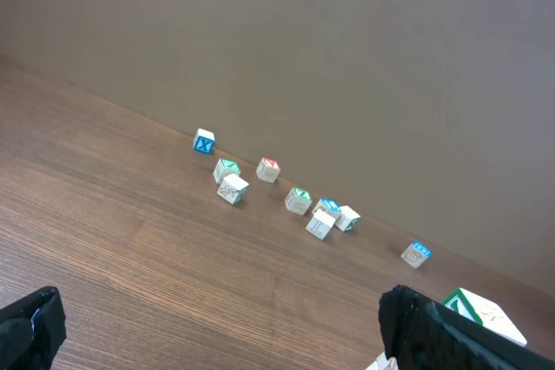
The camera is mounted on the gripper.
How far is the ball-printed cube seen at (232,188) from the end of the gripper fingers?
Estimated at 380 millimetres.
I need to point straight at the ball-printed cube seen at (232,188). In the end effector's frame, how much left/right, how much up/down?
Move 6 millimetres to the right and 140 millimetres down.
